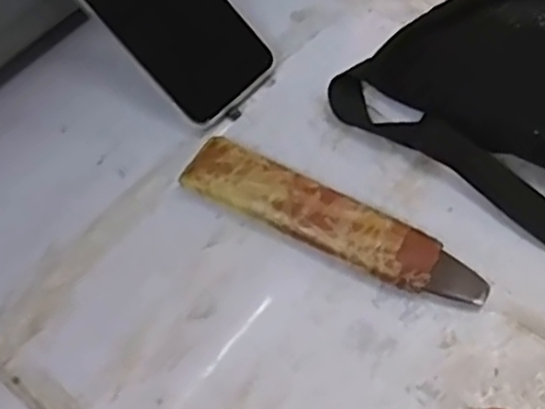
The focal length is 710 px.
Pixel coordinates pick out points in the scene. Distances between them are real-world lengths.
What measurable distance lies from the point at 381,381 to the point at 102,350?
0.502 feet

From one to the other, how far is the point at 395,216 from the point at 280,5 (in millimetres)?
192

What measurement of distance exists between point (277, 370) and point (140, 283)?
0.319 feet

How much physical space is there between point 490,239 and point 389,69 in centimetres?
12.4

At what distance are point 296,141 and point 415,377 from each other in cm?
16.5

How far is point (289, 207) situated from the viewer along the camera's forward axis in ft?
1.36

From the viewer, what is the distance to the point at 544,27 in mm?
387

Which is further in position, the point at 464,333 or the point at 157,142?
the point at 157,142

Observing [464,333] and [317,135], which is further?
[317,135]

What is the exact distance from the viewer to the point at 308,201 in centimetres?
41.6

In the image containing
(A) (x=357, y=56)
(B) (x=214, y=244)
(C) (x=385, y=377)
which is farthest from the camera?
(A) (x=357, y=56)

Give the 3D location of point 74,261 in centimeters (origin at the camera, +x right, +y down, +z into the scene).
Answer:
(-11.4, 3.2, 44.0)

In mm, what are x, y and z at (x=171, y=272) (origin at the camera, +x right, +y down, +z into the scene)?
(-57, 38, 429)

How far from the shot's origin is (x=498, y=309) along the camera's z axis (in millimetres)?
386

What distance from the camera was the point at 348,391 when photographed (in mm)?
381

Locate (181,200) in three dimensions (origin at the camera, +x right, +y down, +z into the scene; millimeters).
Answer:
(-54, -3, 447)

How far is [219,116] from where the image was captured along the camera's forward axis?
0.47 m

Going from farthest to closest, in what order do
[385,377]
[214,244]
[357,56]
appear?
[357,56] → [214,244] → [385,377]

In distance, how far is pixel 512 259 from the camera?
39.8 centimetres

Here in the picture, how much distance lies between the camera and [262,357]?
0.39 m

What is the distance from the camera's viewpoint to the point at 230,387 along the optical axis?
0.39 m

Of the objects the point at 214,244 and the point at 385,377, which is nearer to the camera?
the point at 385,377

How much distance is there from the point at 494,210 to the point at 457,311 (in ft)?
0.22
